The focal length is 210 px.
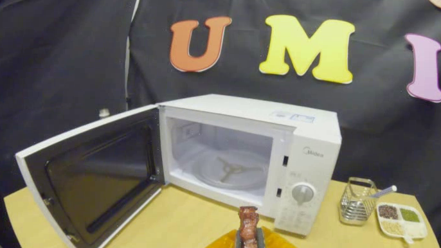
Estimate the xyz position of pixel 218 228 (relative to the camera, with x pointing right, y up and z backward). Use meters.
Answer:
(-0.009, -0.245, -0.379)

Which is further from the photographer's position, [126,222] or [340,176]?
[340,176]

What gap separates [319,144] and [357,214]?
270 millimetres

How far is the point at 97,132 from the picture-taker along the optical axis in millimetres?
314

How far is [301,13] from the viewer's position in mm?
675

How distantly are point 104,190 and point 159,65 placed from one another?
80.6cm

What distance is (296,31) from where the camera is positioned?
0.698 metres

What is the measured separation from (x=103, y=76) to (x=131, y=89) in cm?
20.5

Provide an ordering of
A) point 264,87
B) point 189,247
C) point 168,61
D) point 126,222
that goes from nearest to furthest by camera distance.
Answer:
point 189,247, point 126,222, point 264,87, point 168,61

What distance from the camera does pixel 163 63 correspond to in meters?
0.965

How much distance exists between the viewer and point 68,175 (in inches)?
9.89

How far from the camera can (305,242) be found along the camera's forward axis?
1.072ft

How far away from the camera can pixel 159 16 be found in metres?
0.937

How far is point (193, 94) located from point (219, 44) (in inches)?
11.05

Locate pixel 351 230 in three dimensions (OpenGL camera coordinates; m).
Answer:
(0.301, -0.272, -0.344)

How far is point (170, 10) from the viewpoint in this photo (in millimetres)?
905
